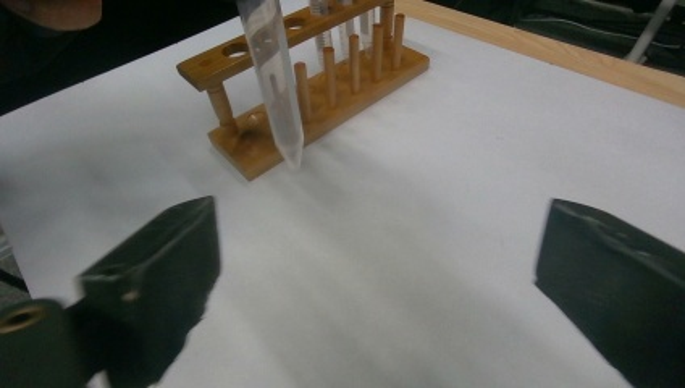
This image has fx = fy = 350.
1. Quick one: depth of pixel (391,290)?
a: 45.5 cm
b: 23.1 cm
b: 23.1 cm
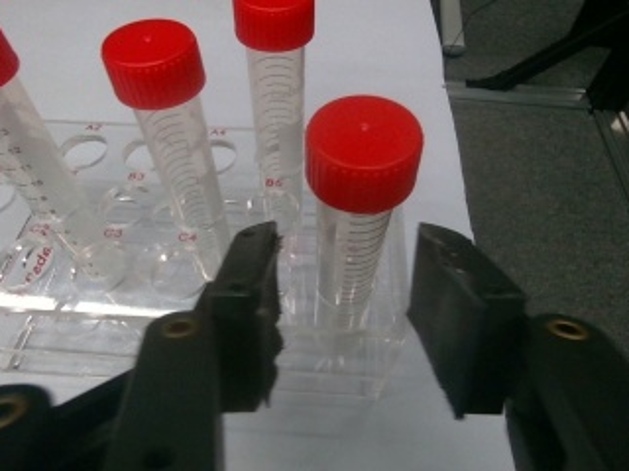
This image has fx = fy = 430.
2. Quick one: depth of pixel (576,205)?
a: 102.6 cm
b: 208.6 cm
a: 102.6 cm
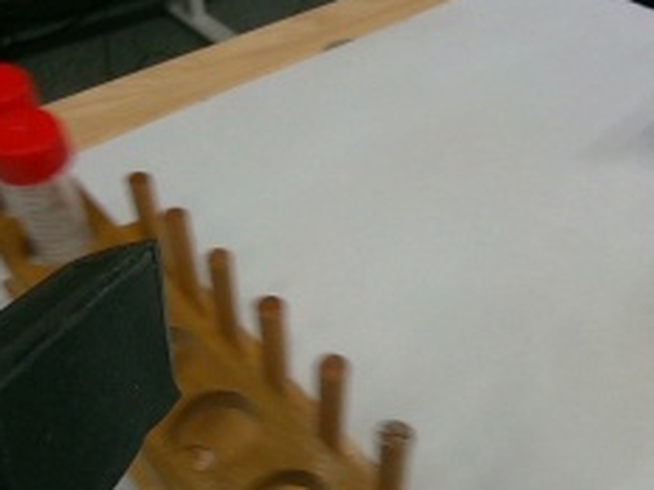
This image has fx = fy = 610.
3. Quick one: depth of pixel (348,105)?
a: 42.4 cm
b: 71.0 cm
a: 42.4 cm
